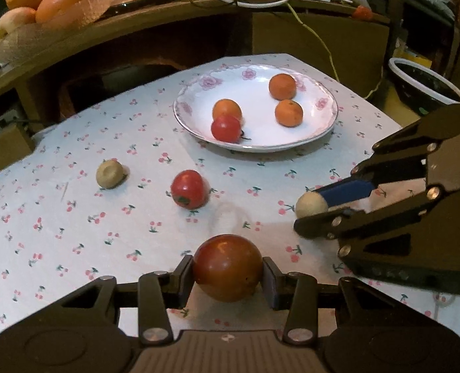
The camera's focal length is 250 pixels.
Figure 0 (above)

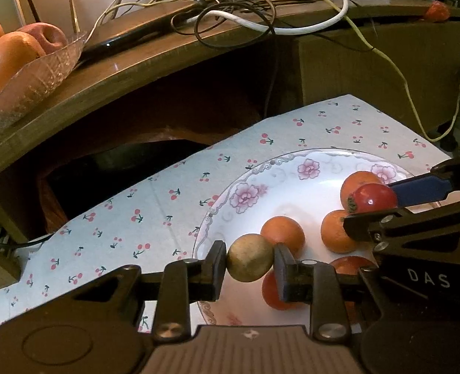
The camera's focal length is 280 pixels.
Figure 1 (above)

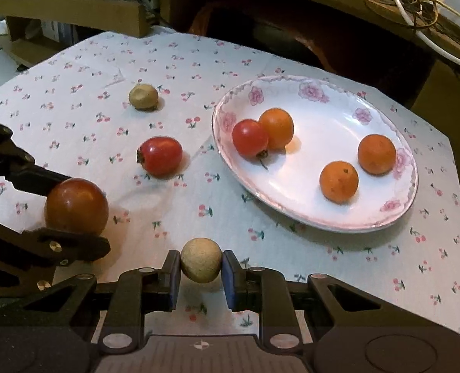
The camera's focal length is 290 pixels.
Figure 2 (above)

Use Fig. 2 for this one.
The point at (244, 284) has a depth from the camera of 9.7 cm.
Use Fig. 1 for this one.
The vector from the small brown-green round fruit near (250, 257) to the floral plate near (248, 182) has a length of 9.1 cm.
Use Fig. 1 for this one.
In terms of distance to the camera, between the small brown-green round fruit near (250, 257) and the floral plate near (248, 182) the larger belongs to the floral plate.
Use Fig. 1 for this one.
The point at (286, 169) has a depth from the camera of 22.5 cm.
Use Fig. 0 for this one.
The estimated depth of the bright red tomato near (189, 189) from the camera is 19.1 cm.
